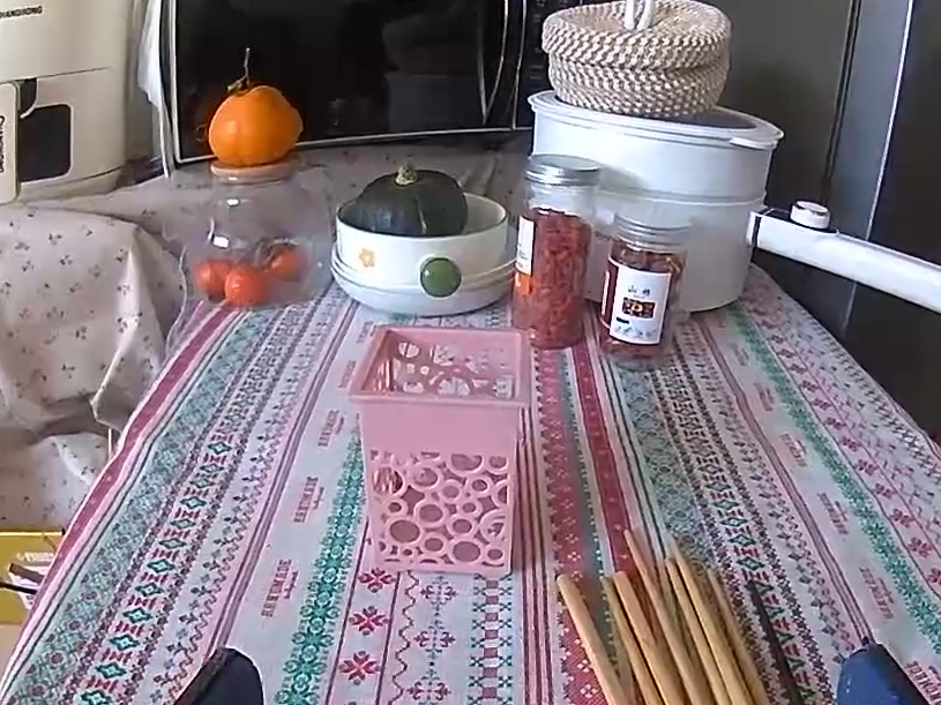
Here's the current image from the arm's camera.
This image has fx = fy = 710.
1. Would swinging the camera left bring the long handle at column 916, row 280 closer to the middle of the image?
no
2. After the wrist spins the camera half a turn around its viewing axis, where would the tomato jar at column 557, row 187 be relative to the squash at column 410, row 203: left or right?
left
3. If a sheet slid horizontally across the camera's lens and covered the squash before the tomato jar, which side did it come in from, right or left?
left
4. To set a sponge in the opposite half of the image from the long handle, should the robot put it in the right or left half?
left
